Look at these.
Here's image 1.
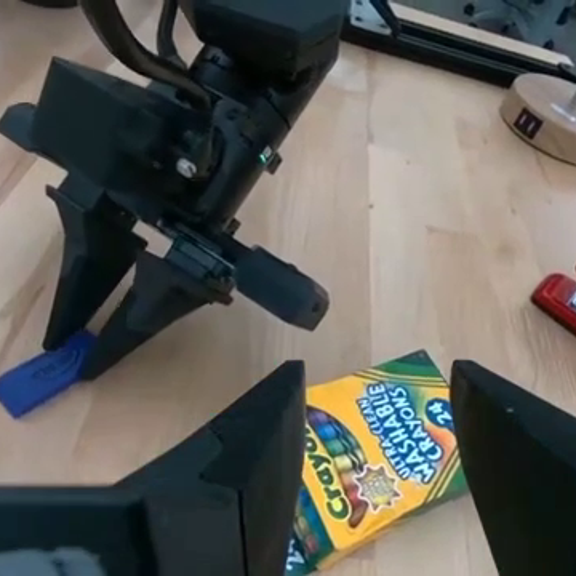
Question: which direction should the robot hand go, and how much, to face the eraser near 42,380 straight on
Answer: left by 0.145m / down by 0.069m

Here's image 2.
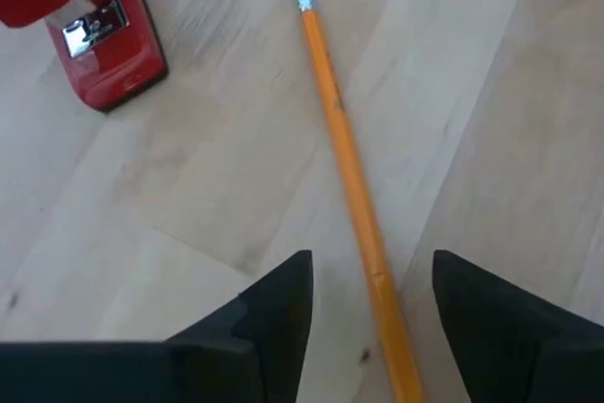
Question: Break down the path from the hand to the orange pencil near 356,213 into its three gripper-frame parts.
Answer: left by 0.005m / up by 0.013m / forward by 0.013m

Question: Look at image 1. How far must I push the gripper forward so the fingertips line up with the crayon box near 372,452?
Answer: 0.101m

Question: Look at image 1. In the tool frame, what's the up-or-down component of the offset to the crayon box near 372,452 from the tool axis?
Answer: down by 0.097m

